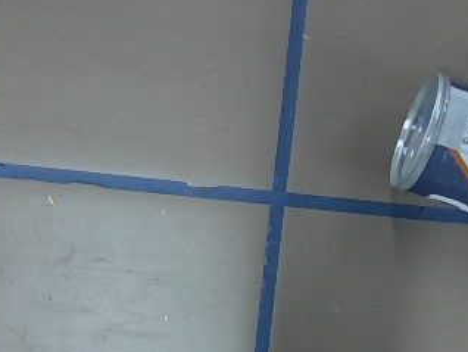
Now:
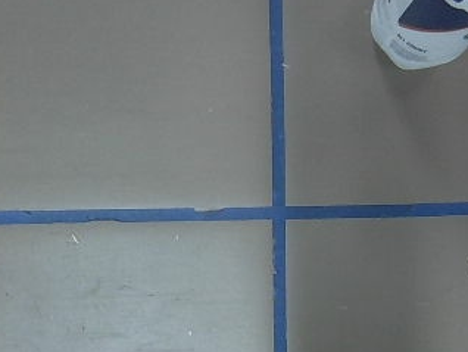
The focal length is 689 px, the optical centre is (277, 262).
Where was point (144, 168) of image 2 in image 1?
[137, 132]
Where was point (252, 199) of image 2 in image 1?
[251, 180]
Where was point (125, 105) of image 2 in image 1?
[123, 58]
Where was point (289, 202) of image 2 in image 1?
[290, 188]
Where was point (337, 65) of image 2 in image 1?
[362, 44]
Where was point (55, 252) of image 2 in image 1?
[27, 212]
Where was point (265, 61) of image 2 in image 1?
[283, 29]
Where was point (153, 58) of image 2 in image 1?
[160, 9]
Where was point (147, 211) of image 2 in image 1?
[135, 179]
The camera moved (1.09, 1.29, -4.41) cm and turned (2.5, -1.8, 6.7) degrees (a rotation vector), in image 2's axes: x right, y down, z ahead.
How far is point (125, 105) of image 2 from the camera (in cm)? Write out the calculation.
Same point in image 1: (123, 58)
Lens distortion: small
With the camera's turn undone = (123, 58) rotated by (-2.5, 1.8, -6.7) degrees = (127, 109)
Parallax in y = 109 − 105 = 4 px, too small to triangulate
Depth by eye ≈ 50.9 cm
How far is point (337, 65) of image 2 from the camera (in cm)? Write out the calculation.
Same point in image 1: (362, 44)
Lens distortion: small
With the camera's turn undone = (362, 44) rotated by (-2.5, 1.8, -6.7) degrees = (359, 66)
Parallax in x = 359 − 337 = 22 px
Pixels from centre = 359 − 277 = 82 px
Depth = (focal length × move right − pixels from centre × move ahead) ÷ parallax = (689 × 1.09 − 82 × (-4.41)) ÷ 22 = (751.01 − (-361.62)) ÷ 22 = 1112.63 ÷ 22 = 50.6 cm
